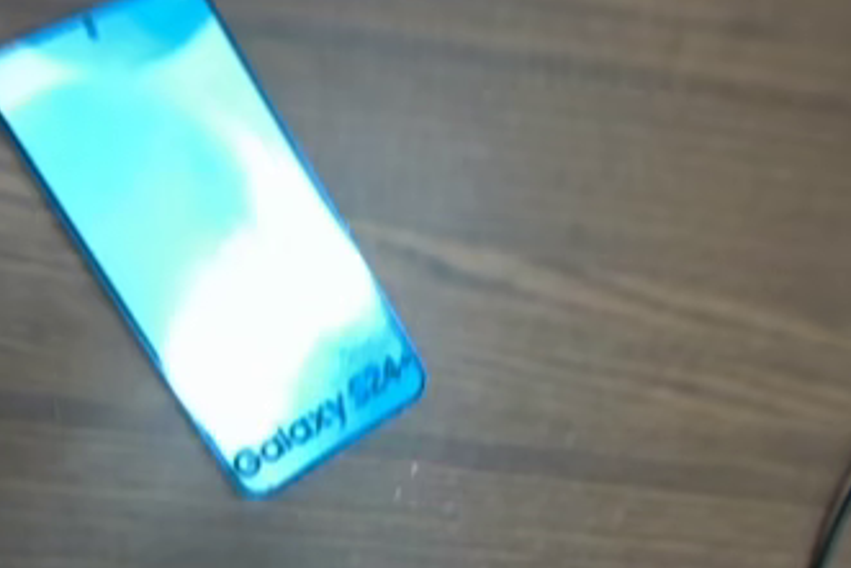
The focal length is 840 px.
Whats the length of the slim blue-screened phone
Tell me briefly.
0.157 m, roughly.

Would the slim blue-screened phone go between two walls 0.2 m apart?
yep

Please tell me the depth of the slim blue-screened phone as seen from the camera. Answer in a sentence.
Its depth is about 0.269 m.

